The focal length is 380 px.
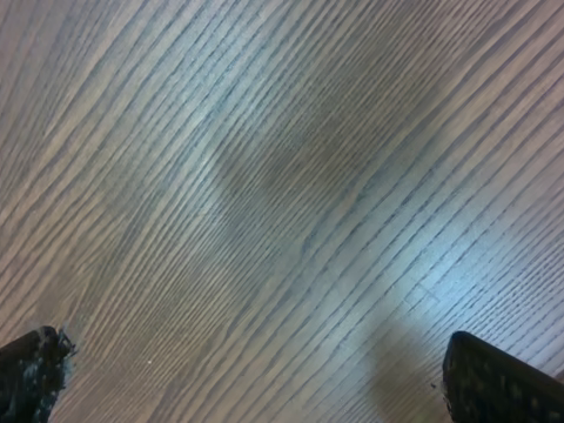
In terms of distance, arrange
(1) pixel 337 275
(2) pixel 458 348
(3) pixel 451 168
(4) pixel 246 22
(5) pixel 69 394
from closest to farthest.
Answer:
(2) pixel 458 348 → (4) pixel 246 22 → (3) pixel 451 168 → (1) pixel 337 275 → (5) pixel 69 394

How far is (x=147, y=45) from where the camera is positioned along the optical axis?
0.210 meters

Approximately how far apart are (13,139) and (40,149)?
1.8 centimetres

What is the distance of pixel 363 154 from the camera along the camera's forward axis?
0.226 meters

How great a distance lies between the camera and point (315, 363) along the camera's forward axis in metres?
0.266

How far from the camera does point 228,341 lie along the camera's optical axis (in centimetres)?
26.2

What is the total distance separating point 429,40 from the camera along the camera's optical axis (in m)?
0.208

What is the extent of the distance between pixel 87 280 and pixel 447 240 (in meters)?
0.235

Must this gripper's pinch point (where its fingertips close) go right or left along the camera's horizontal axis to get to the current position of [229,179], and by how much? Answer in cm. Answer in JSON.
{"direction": "left", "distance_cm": 2.6}

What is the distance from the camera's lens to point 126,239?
0.243 metres

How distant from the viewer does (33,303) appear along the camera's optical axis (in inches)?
10.14

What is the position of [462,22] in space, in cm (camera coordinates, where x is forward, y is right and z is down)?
(20.6, 9.5, -10.0)

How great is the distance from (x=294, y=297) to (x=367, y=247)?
0.189 ft

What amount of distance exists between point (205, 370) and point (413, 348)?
0.476 feet

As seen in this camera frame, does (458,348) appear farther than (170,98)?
No

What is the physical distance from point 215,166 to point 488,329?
206 millimetres

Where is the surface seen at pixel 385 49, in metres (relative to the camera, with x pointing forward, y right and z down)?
(0.210, 0.056, -0.088)

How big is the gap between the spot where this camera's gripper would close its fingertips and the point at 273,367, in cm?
18.8

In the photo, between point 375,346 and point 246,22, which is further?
point 375,346

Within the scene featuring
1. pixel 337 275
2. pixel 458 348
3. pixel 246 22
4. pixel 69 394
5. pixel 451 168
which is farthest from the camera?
pixel 69 394

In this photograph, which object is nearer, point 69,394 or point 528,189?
point 528,189

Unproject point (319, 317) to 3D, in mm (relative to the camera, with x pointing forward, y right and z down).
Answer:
(256, 24, 71)

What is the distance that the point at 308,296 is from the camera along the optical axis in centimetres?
25.2

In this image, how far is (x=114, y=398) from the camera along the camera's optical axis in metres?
0.278

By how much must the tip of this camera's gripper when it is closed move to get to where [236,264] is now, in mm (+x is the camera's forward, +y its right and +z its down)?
(152, -24, 0)

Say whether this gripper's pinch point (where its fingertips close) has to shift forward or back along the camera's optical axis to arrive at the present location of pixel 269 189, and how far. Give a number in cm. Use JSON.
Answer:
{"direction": "forward", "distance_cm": 13.8}

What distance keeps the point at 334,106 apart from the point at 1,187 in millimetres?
216
